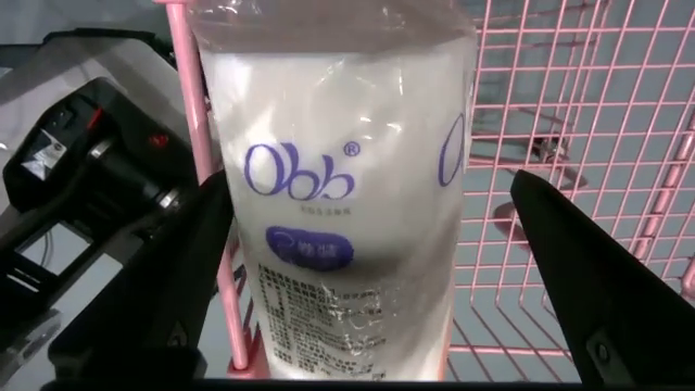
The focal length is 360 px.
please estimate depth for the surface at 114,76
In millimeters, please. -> 581
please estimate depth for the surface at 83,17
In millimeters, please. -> 710
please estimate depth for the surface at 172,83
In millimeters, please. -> 590
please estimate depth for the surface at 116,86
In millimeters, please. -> 589
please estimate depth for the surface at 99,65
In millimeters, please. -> 567
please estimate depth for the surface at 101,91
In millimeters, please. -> 600
